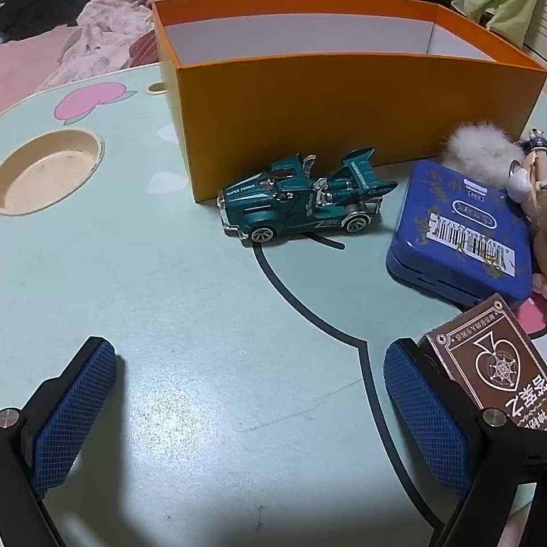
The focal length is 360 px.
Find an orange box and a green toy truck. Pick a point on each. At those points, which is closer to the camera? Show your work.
Orange box: pixel (267, 76), depth ≈ 11.6 cm
Green toy truck: pixel (280, 200), depth ≈ 13.9 cm
Comparison: 11.6 < 13.9
Answer: orange box
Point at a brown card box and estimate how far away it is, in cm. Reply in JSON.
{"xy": [484, 349], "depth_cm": 9.3}
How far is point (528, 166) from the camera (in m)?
0.126
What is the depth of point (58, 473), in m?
0.065
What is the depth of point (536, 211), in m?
0.116
